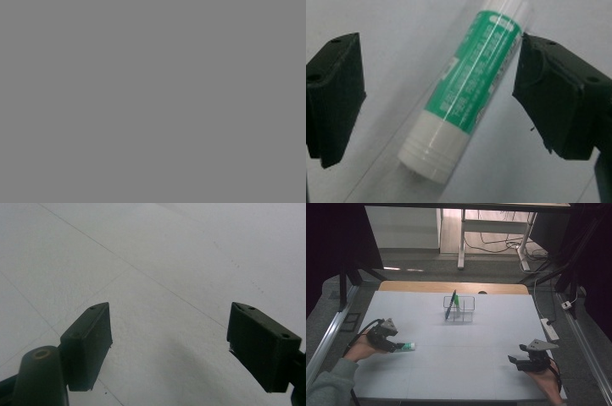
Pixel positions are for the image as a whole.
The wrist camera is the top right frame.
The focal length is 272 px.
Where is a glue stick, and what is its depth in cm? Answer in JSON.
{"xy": [466, 82], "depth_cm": 12.2}
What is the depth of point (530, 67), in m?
0.101
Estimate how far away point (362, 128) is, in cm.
14.3
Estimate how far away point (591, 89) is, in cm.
7.5
